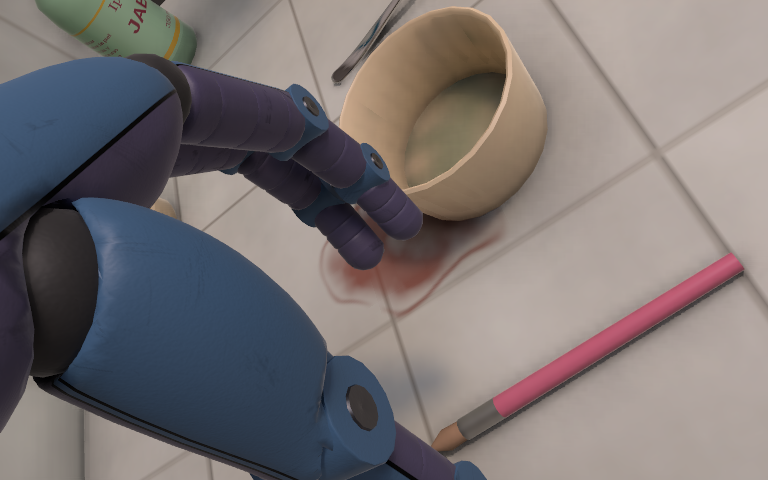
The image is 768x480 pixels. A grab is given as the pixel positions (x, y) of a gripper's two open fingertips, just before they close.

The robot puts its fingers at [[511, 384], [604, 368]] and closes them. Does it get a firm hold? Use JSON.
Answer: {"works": false, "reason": "too_narrow"}

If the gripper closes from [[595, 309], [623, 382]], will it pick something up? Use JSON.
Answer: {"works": true}

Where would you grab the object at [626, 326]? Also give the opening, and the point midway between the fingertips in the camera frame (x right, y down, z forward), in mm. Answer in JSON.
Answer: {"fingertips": [[558, 332], [595, 398]], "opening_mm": 32, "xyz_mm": [80, 52, 273]}

